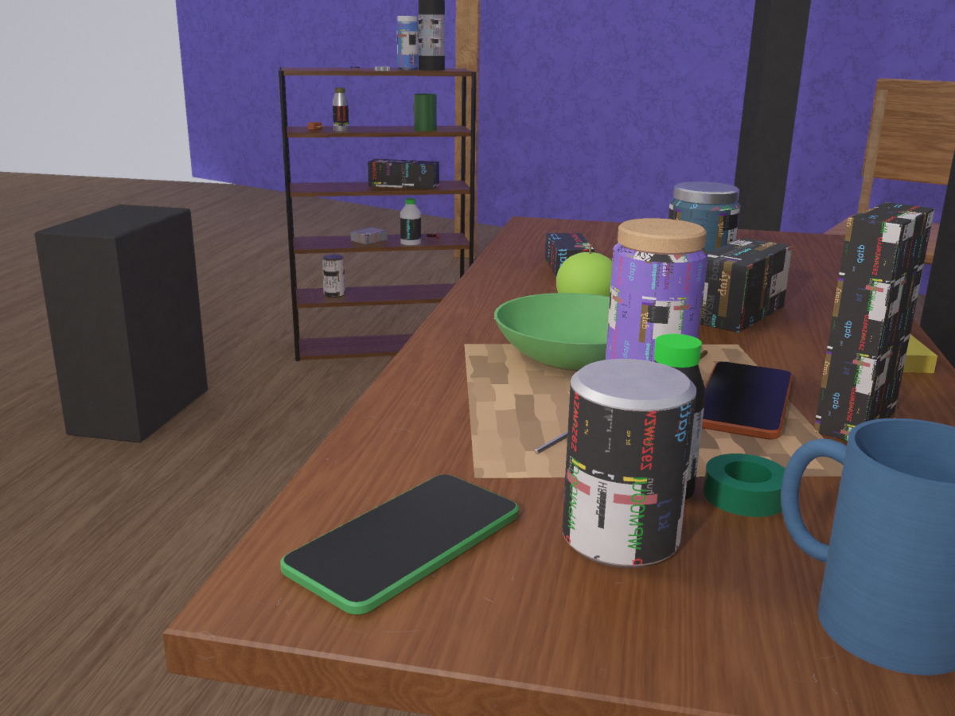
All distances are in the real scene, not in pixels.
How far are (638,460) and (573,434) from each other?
4.3 cm

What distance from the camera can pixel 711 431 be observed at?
28.62 inches

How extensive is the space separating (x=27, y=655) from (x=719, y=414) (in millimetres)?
1272

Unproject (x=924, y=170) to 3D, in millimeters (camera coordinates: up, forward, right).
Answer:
(534, 2569, 1272)

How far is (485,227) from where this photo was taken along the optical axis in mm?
4579

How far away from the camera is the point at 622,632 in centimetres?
48.7

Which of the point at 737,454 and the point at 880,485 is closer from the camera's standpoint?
the point at 880,485

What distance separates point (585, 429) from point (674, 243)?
0.24m

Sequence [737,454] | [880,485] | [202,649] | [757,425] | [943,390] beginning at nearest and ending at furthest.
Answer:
1. [880,485]
2. [202,649]
3. [737,454]
4. [757,425]
5. [943,390]

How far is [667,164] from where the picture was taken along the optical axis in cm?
401.2

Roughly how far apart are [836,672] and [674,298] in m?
0.33

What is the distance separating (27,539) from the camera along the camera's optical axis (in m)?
1.80

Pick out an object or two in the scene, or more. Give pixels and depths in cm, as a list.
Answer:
- phone [398,542]: 55.1 cm
- mug [886,542]: 44.4 cm

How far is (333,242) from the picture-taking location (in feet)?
9.00

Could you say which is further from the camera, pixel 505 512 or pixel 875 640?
pixel 505 512

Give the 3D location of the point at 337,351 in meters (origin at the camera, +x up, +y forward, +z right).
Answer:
(0.021, 2.815, -0.438)

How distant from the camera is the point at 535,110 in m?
4.31

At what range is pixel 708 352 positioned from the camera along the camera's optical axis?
2.955 ft
